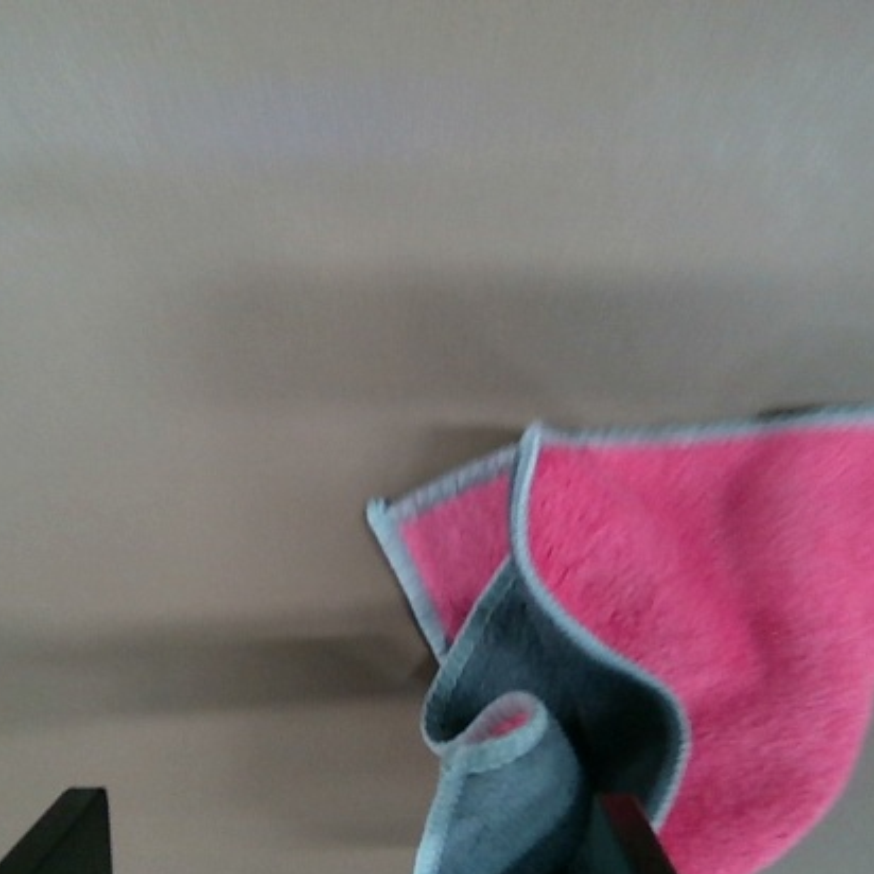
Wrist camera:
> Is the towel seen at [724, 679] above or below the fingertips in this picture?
Above.
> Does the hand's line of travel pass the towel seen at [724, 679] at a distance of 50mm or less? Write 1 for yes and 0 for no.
0
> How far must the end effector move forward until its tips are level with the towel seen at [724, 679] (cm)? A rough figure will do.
6cm.
